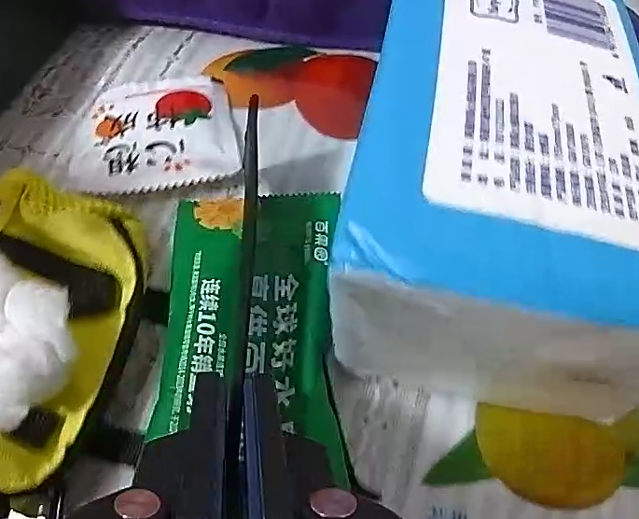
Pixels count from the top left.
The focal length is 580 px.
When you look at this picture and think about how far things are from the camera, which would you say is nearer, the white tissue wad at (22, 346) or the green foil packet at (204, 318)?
The white tissue wad.
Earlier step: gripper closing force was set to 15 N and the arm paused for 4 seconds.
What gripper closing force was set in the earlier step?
15 N
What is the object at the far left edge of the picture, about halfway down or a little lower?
A yellow item with black straps and white wadding
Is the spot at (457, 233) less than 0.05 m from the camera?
No.
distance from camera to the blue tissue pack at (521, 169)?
0.129 m.
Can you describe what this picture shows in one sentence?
A dark gripper reaches over a fruit-patterned cloth holding a green packet with Chinese text, a small white packet, a large blue and white pack, and a yellow item with white wadding on it.
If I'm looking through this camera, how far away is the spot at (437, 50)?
0.154 m.
